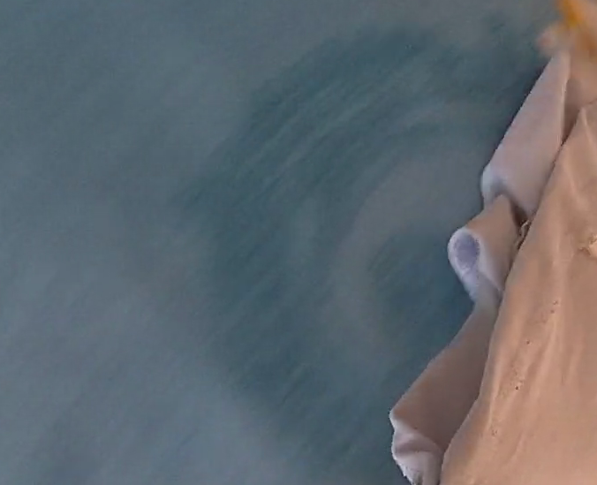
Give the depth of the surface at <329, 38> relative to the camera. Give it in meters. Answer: 0.185 m
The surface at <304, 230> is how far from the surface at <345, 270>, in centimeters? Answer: 2.1 cm
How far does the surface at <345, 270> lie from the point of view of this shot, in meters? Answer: 0.187 m
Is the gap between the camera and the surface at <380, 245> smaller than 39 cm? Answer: Yes
